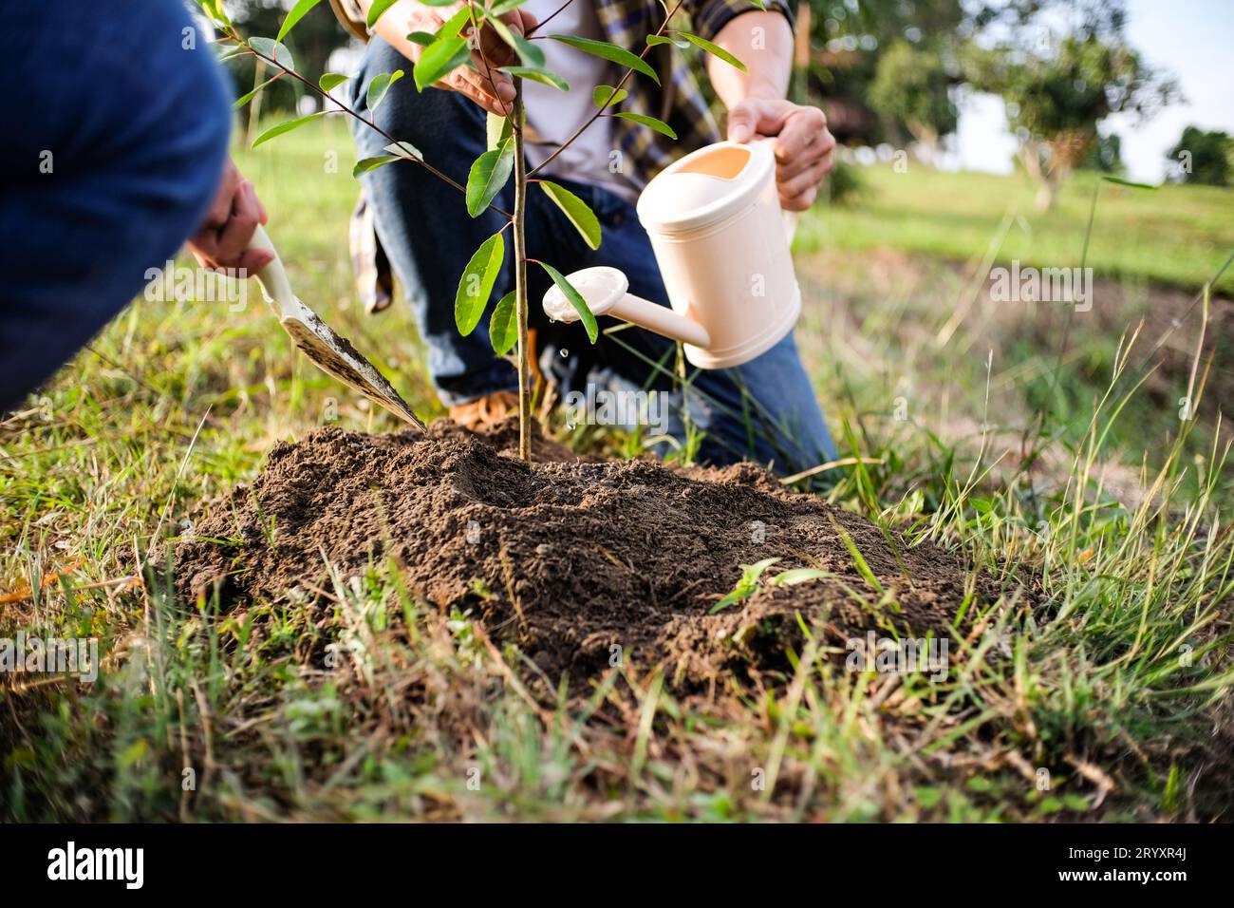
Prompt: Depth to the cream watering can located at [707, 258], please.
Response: about 94.6 cm

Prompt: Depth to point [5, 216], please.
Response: about 61.6 cm

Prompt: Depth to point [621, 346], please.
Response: about 125.1 cm

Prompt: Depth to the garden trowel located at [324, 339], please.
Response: about 91.0 cm

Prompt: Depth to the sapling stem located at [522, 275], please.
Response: about 86.8 cm

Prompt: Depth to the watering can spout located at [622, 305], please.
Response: about 88.7 cm

